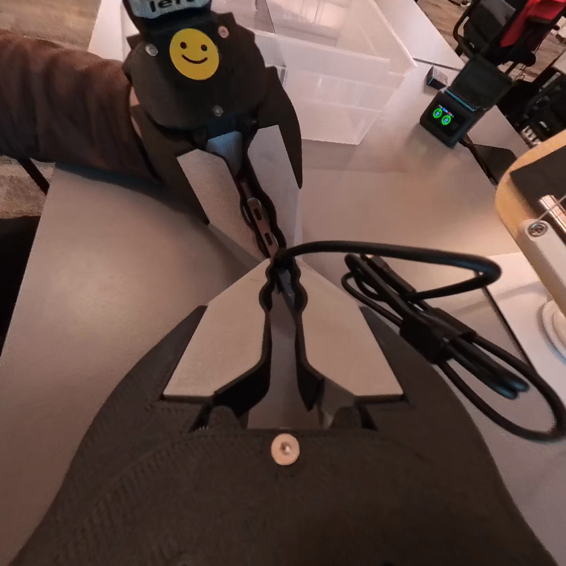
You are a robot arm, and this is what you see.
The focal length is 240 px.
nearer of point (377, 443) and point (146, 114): point (377, 443)
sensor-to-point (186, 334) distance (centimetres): 8.2
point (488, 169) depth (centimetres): 41.2
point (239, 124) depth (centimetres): 15.1
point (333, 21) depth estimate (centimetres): 36.8
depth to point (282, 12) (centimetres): 35.2
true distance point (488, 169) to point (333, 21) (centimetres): 34.5
